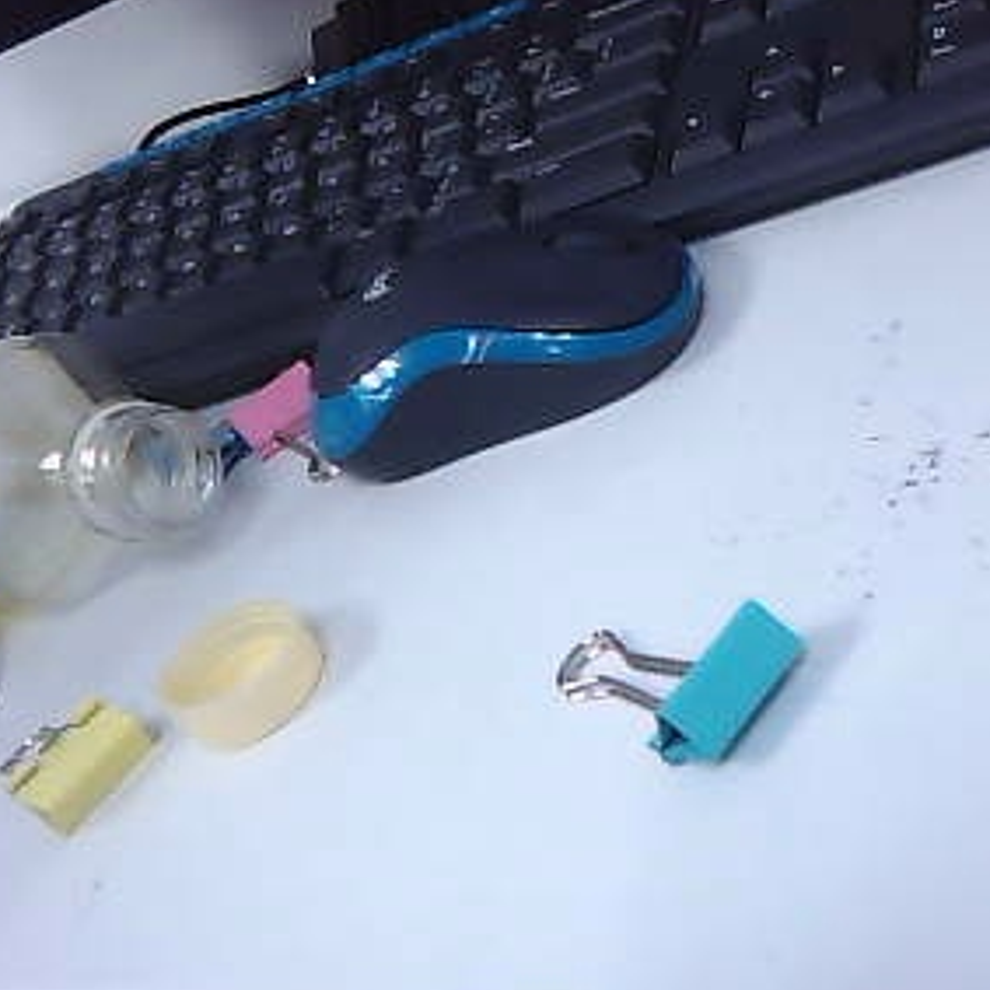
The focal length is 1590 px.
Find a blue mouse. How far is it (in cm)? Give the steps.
Position in the image: (474, 348)
Opposite edges: (316, 401), (690, 263)
Apparent size = √((690 - 316)² + (401 - 263)²) = 399 px
Real size ≈ 9.0 cm
Depth = focal length × real size / apparent size = 1590 × 9.0 / 399 = 35.9 cm
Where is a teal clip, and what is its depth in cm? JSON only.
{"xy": [722, 690], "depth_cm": 24.6}
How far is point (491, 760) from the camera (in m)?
0.277
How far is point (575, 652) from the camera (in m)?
0.288
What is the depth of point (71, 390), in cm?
38.6
